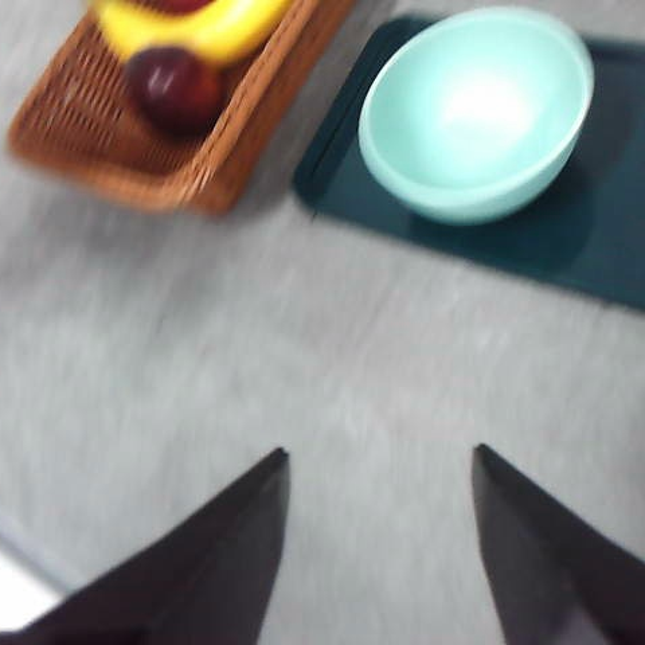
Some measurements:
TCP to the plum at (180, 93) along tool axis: 33.3 centimetres
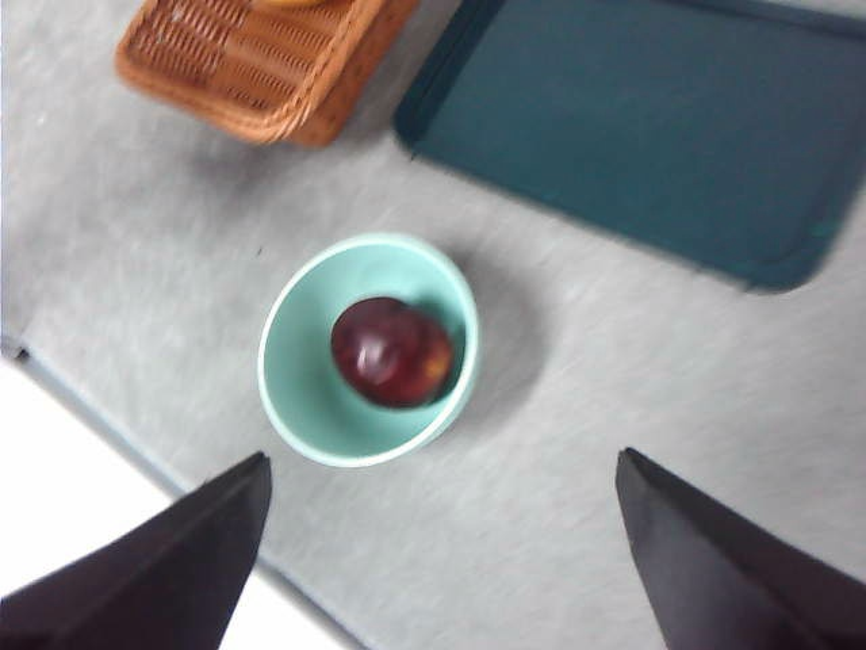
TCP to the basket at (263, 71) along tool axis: 39.1 centimetres
